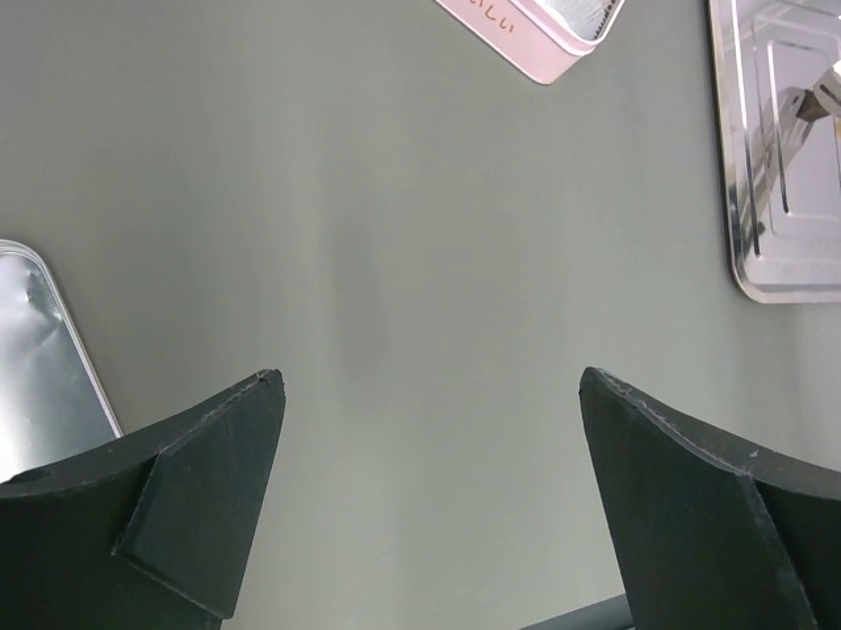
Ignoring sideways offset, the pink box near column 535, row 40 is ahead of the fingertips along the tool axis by 30.7 centimetres.
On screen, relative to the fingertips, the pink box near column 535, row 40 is higher.
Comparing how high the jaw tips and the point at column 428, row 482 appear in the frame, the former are higher.
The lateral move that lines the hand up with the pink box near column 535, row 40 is 7.4 centimetres right.
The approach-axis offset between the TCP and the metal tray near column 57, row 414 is 5.1 centimetres.
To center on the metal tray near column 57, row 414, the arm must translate left.
